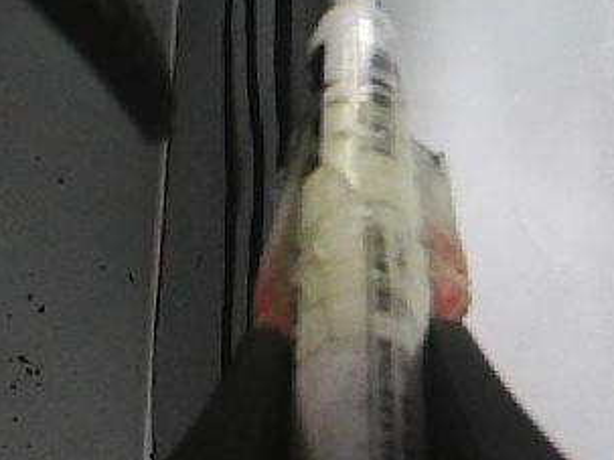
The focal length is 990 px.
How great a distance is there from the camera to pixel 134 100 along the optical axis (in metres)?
0.133

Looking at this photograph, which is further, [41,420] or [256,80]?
[41,420]

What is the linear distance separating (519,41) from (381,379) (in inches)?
8.41

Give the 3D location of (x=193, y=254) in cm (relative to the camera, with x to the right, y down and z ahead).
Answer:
(-6.8, 1.4, 60.4)

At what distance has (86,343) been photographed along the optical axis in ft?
3.624

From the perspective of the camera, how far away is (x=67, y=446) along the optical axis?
1.069 m

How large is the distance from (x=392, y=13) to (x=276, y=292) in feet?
0.720

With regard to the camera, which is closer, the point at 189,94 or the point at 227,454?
the point at 227,454

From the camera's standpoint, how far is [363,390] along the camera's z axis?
0.325 ft

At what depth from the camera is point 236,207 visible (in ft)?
1.720

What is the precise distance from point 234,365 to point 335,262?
16mm

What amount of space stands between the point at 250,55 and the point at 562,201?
284 millimetres

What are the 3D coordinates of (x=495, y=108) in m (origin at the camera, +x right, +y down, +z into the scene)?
(0.056, -0.036, 0.292)

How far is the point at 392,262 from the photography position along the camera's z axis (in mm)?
112

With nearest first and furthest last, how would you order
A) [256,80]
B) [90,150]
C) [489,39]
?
[489,39], [256,80], [90,150]

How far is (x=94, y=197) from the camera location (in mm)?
1156

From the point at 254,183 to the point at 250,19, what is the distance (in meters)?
0.097

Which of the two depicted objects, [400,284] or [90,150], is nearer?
[400,284]

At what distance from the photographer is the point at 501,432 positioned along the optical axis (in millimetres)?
90

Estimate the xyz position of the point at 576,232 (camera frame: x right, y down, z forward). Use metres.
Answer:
(0.074, 0.001, 0.270)

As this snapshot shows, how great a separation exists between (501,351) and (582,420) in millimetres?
28

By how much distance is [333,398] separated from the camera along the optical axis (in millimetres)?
99

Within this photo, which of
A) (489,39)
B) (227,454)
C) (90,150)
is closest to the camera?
(227,454)
